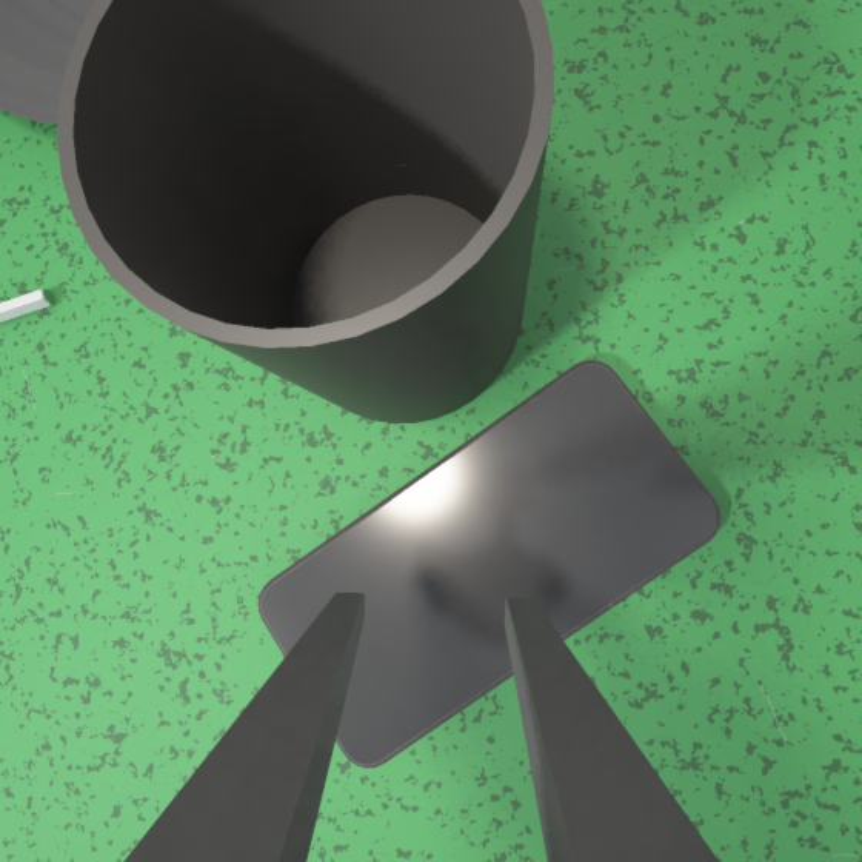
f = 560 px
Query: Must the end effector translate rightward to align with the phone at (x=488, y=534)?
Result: Yes.
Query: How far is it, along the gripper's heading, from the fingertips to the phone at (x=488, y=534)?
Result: Roughly 2.2 in.
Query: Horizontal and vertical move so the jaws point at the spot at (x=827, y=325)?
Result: 5.0 in right; 2.4 in up.
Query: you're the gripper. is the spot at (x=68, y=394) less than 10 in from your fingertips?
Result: Yes.
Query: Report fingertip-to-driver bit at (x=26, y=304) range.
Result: Roughly 7.7 in.
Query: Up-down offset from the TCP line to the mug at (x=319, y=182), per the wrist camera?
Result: 4.1 in up.
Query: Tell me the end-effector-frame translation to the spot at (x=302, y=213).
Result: 1.8 in left; 3.8 in up; 3.1 in forward.
